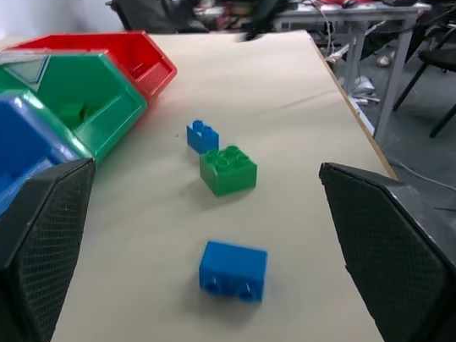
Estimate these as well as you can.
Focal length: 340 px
To be placed on the blue block at column 231, row 270, does the green block at column 228, row 170 have to go down or up in the frame? Return JSON.
Answer:
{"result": "down"}
With the camera as the reference point, is the blue block at column 231, row 270 farther or closer than the green block at column 228, row 170? Return JSON.
Answer:
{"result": "closer"}
Given a 1.9 cm finger opening, is the blue block at column 231, row 270 too wide? Return JSON.
Answer:
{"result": true}
Looking at this image, is the green block at column 228, row 170 too wide for a gripper whose fingers open to 3 cm? Return JSON.
Answer:
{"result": true}
